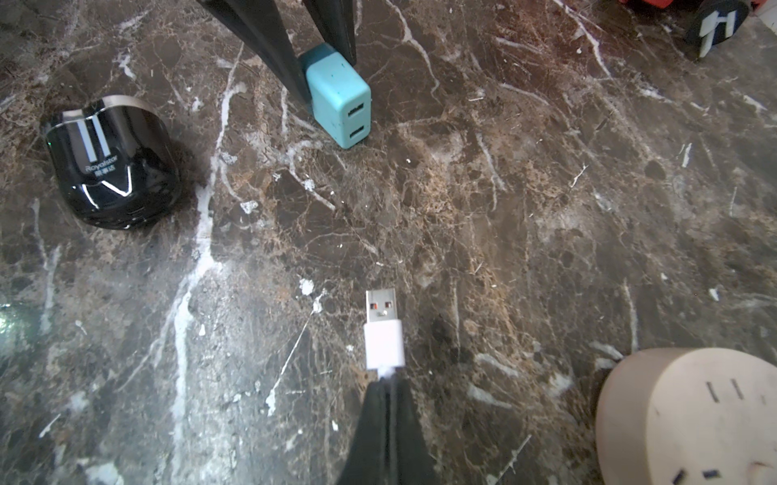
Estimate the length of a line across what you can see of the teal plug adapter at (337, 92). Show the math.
Physical span ≈ 4.0 cm
Endpoints: (313, 114), (358, 74)
Apparent span = √((358 − 313)² + (114 − 74)²) = 60 px
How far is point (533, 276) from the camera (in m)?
0.168
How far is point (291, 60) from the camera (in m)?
0.150
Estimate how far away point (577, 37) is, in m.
0.251
